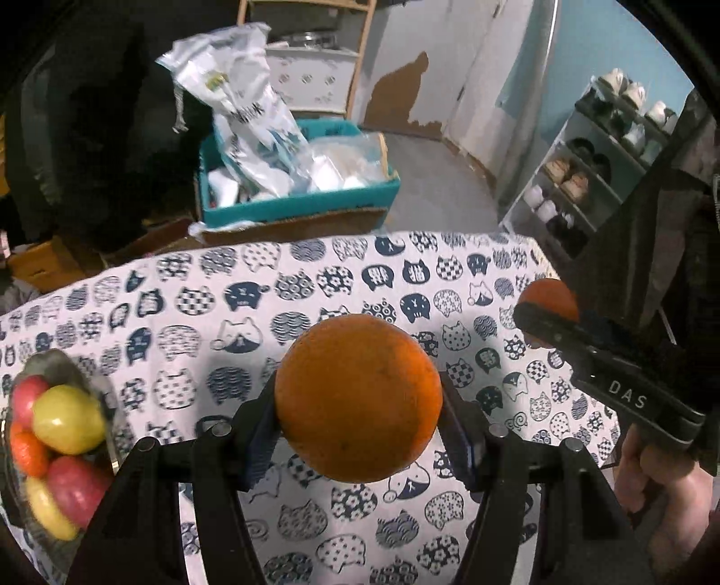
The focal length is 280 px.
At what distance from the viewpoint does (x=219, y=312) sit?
9.96 inches

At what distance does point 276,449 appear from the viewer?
0.684 feet

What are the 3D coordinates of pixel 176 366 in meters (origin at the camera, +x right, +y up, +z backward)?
(-0.163, -0.056, -0.204)

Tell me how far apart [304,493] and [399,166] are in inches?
53.98

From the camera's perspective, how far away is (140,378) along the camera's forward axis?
0.606ft

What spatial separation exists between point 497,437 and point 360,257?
0.909 feet

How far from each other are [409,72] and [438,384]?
1.708m

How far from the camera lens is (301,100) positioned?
51.5 cm

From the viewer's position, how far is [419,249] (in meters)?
0.352

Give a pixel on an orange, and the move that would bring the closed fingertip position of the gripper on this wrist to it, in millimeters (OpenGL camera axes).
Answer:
[358,397], offset (0, 6, 51)

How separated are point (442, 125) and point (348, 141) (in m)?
1.534

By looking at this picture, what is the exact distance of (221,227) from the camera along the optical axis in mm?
378

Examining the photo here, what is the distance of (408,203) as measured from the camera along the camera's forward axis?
1.083 meters

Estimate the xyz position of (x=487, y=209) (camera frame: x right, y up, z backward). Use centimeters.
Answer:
(65.9, 48.2, -124.1)

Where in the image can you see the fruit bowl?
(68, 373)

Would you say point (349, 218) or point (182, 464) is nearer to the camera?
point (182, 464)

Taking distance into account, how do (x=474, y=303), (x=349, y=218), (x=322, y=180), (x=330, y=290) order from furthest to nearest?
(x=349, y=218) > (x=322, y=180) > (x=474, y=303) > (x=330, y=290)

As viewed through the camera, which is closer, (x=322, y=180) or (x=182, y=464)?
(x=182, y=464)

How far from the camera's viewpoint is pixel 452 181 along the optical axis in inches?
51.34

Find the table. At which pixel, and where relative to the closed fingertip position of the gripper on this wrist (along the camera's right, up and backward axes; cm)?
(314, 287), offset (-4.7, 5.2, -16.9)
